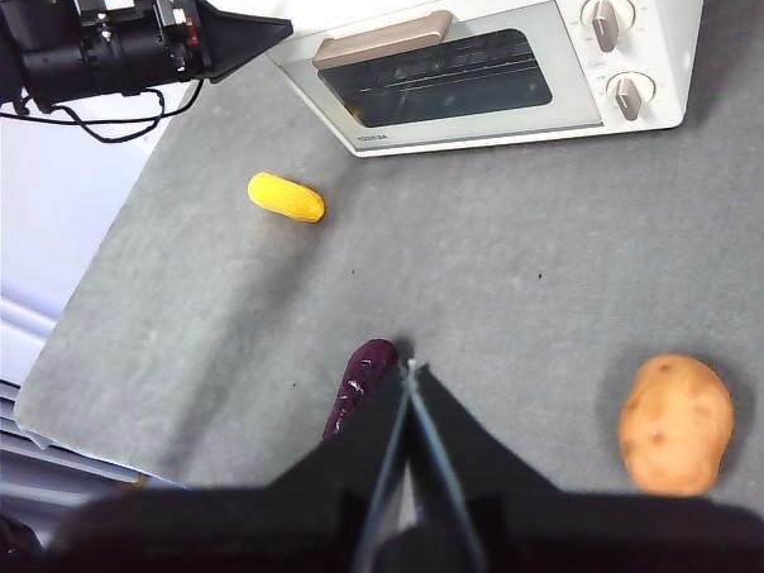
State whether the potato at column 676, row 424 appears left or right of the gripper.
right
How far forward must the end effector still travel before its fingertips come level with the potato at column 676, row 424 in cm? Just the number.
17.5
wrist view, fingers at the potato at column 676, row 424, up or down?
down
